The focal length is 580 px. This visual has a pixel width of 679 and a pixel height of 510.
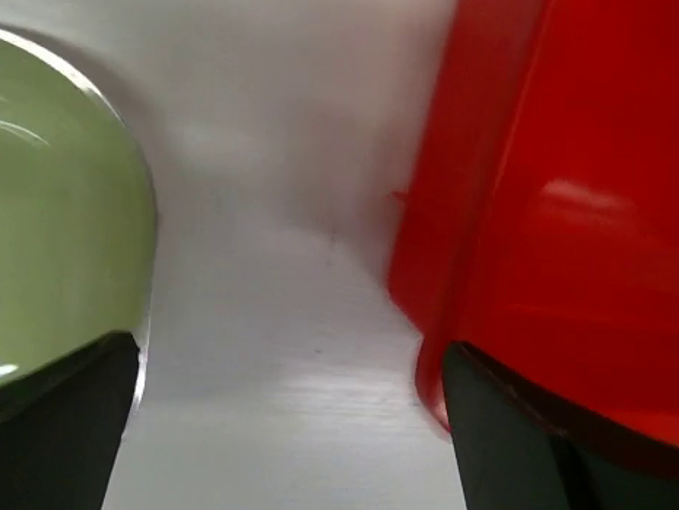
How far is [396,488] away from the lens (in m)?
0.27

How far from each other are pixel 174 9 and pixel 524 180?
149 millimetres

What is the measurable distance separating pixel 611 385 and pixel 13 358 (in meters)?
0.21

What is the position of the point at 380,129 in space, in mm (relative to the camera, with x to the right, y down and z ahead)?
(15, -46, 214)

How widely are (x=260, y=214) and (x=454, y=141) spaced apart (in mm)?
71

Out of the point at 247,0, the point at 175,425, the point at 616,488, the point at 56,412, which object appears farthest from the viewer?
the point at 175,425

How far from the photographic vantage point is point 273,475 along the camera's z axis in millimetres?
240

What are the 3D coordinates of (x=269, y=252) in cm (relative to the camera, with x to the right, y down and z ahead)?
(-2.6, -0.1, 21.2)

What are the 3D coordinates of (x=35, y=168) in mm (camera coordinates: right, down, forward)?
(-96, -27, 178)

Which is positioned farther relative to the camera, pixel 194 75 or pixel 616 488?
pixel 194 75

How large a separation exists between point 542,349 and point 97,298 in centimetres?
16.6

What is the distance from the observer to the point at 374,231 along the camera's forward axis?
22.5 cm

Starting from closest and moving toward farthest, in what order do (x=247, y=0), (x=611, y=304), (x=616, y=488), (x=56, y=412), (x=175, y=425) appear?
(x=616, y=488) < (x=56, y=412) < (x=247, y=0) < (x=175, y=425) < (x=611, y=304)

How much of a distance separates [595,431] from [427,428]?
0.18 meters

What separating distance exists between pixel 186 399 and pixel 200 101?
111 millimetres

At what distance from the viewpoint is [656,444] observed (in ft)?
0.27

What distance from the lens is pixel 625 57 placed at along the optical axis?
9.46 inches

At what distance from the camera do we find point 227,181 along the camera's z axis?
20.0cm

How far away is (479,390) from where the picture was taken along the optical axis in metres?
0.12

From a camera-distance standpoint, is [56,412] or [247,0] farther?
[247,0]

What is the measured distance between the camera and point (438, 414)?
160 mm

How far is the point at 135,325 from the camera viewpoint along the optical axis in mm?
202

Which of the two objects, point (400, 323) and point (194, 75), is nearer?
point (194, 75)
